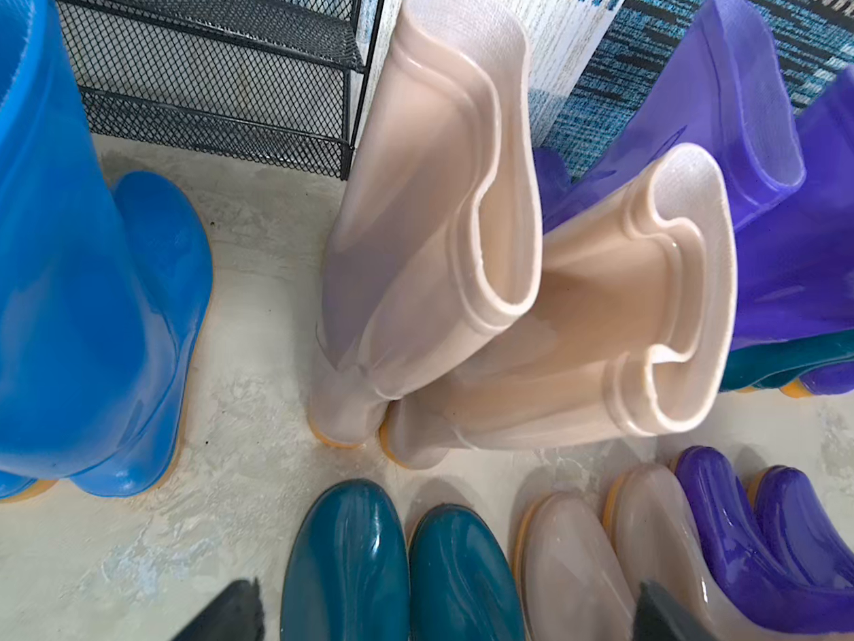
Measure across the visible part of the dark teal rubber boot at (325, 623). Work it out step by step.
Physical span ≈ 8.1 cm
Endpoints: (281, 623), (408, 623)
Span in the image = 408 - 281 = 127 px
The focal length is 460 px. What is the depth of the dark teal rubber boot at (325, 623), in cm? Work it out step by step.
Depth = focal length * physical span / span in the image = 460 * 8.1 / 127 = 29.3 cm
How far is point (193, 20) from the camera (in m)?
0.367
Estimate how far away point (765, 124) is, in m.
0.241
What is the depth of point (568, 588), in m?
0.352
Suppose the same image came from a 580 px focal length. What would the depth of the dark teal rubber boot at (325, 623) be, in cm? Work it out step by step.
Depth = focal length * physical span / span in the image = 580 * 8.1 / 127 = 37.0 cm
